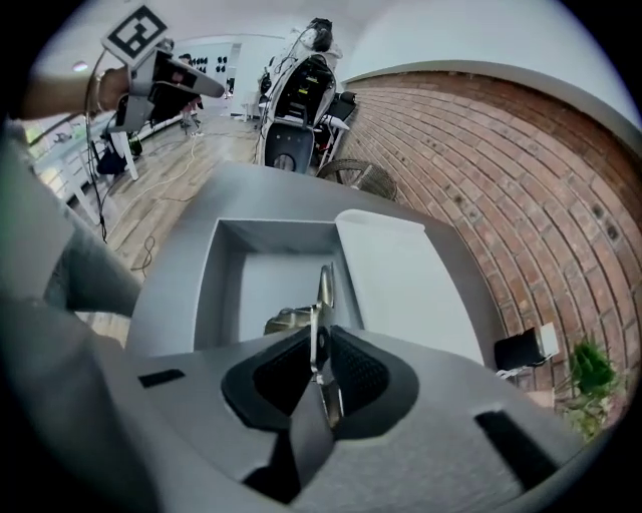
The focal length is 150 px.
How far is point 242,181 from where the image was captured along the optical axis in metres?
0.261

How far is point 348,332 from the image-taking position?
9.3cm

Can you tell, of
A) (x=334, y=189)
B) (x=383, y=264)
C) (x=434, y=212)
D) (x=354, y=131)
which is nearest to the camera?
(x=383, y=264)

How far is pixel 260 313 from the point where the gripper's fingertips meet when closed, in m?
0.075

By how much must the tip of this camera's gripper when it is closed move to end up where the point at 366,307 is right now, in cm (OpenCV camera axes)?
(4.2, -0.9, 0.7)

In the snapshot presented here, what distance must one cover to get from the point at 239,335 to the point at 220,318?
0.026m

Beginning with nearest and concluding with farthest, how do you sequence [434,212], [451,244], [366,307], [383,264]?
[366,307]
[383,264]
[451,244]
[434,212]

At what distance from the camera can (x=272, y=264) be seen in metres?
0.184

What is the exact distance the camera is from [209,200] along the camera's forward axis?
21.0 centimetres

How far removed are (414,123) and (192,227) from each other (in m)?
1.242

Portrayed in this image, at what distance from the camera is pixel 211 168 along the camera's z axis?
1.377m

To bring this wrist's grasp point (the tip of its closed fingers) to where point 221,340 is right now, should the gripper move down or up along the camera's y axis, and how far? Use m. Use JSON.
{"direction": "down", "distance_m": 0.035}

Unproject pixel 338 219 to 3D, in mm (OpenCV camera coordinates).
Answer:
(17, -35, 161)

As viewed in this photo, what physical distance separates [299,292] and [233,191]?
216 millimetres

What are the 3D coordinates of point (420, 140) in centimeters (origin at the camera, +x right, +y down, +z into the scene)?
(58.0, -66.3, 67.8)

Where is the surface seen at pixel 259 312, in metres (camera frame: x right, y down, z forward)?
(-0.068, 0.064, 0.149)

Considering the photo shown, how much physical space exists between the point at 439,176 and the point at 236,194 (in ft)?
2.750

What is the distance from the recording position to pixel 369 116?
1.296 m

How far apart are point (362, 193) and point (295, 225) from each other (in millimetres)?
281

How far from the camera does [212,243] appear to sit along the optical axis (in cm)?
12.0

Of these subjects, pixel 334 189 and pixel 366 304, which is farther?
pixel 334 189

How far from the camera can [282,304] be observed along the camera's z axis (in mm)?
161

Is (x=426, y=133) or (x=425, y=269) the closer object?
(x=425, y=269)

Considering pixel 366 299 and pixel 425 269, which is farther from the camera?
pixel 425 269

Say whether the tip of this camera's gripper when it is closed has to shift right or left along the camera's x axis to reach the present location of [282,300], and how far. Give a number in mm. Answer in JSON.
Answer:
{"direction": "left", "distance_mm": 39}

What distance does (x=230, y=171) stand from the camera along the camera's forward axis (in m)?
0.268
